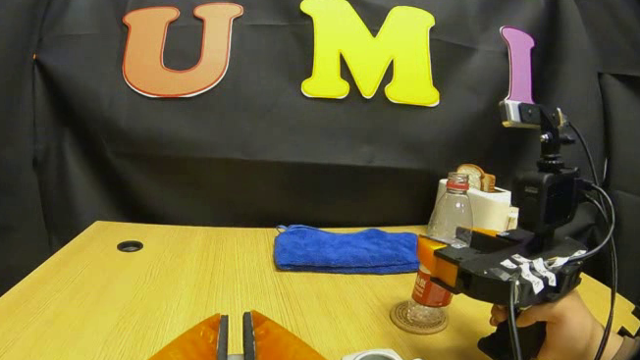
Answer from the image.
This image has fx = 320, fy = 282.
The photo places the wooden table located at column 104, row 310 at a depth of 29.6 cm.
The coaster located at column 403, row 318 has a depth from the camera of 39.4 cm.
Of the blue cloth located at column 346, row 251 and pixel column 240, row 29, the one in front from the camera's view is the blue cloth located at column 346, row 251.
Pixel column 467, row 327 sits 37.7 cm from the camera.
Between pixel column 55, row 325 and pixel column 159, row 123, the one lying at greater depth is pixel column 159, row 123.
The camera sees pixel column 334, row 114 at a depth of 69.9 cm.
